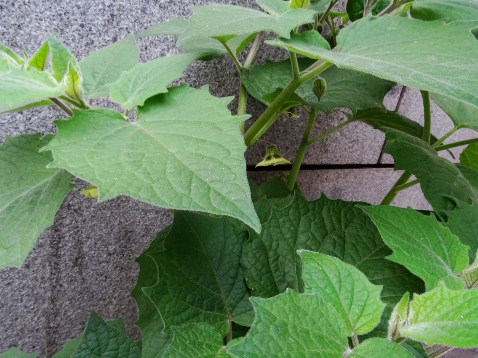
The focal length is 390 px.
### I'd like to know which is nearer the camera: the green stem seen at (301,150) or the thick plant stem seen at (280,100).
The thick plant stem

